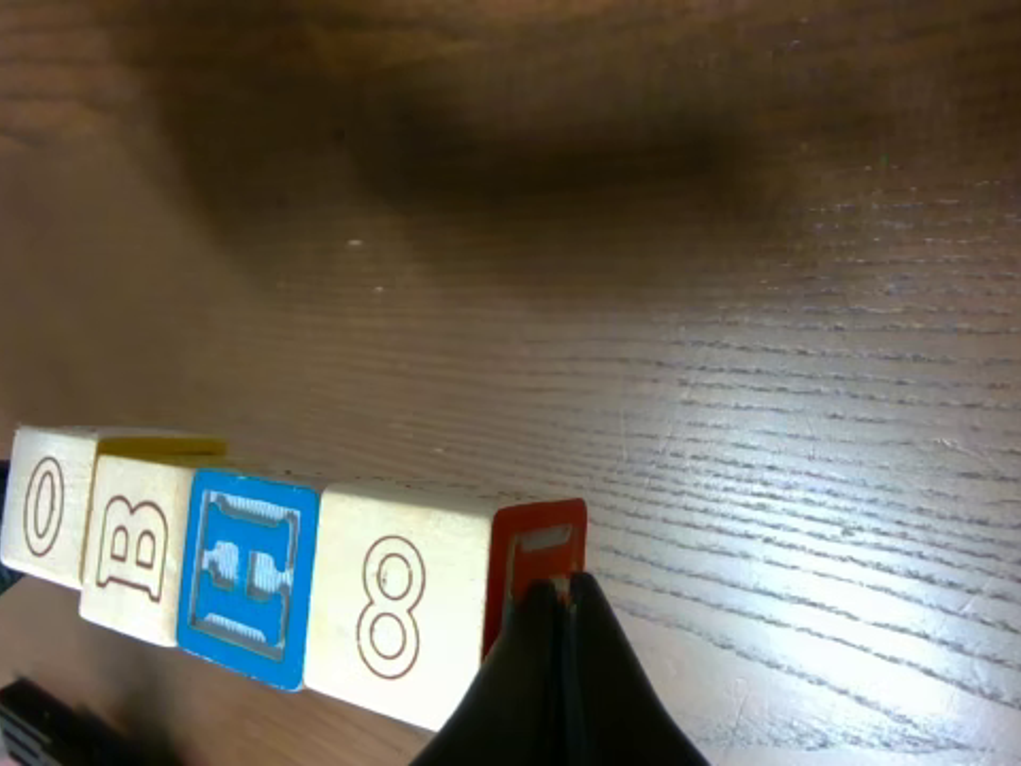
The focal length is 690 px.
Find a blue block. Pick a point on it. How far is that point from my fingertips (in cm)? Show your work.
Where the fingertips would meet: pixel (541, 633), depth ≈ 9.5 cm
Blue block: pixel (254, 513), depth ≈ 10.8 cm
Forward = object depth - fingertip depth = 10.8 - 9.5 = 1.3 cm
Right of the fingertips ≈ -4.5 cm
Down from the fingertips ≈ -1.4 cm
Straight-line distance = √(forward² + right² + down²) = √(1.3² + (-4.5)² + (-1.4)²) = 4.9 cm
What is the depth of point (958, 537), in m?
0.156
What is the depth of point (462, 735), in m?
0.057
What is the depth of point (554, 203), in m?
0.189
